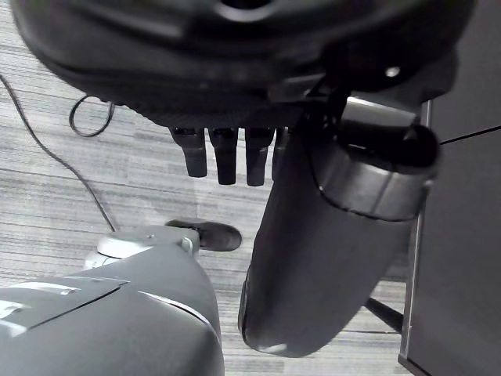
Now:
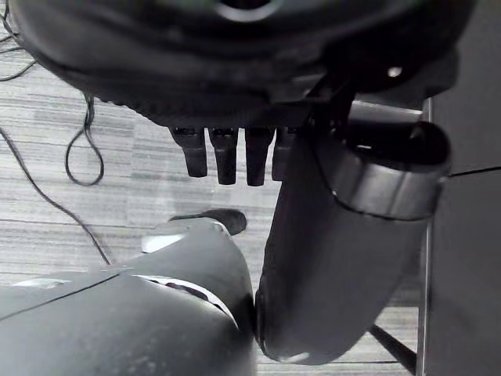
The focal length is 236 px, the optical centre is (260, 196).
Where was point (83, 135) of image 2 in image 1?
hidden
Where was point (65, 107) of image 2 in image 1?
hidden
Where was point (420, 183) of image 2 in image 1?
on the gripper
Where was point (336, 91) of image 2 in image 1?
on the gripper
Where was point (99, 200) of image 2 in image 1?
[100, 157]
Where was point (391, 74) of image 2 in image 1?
on the gripper
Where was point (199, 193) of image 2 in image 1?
hidden
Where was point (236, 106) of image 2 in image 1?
on the gripper
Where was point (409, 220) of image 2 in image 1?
on the gripper
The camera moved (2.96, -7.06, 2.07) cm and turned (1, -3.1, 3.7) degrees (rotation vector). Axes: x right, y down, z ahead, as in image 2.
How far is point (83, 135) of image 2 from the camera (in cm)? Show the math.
Match in image 1: hidden, so can't triangulate
Estimated depth ≈ 57.7 cm
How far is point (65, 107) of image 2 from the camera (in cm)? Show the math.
Match in image 1: hidden, so can't triangulate
Estimated depth ≈ 57.6 cm
